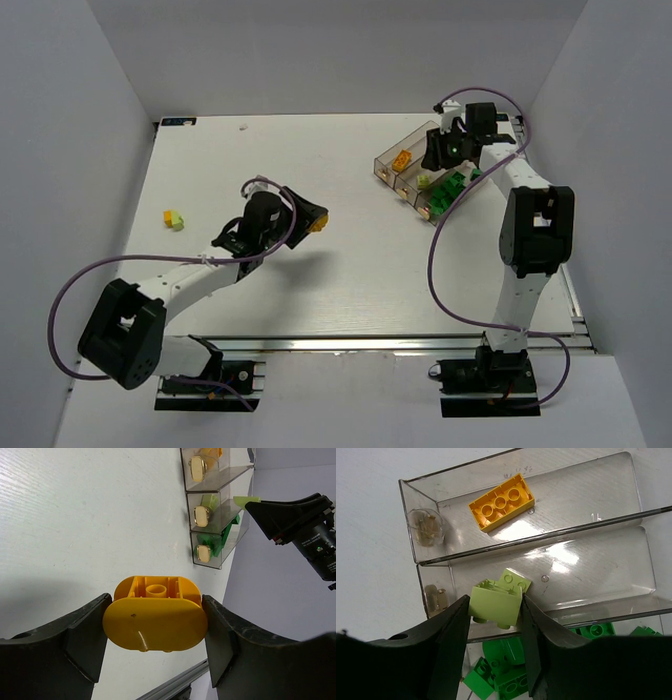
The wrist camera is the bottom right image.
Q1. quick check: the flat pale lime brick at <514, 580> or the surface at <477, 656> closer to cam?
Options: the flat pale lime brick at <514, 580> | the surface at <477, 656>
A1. the flat pale lime brick at <514, 580>

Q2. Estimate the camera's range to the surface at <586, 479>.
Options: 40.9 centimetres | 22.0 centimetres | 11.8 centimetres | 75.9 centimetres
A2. 22.0 centimetres

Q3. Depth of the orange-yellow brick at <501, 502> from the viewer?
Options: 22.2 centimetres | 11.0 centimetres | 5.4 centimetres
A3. 22.2 centimetres

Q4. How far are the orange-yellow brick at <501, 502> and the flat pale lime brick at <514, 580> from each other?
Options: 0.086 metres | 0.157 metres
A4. 0.086 metres

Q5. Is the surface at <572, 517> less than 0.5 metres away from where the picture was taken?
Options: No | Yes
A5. Yes

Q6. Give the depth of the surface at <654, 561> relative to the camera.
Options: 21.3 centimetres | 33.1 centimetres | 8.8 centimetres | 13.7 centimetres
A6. 21.3 centimetres

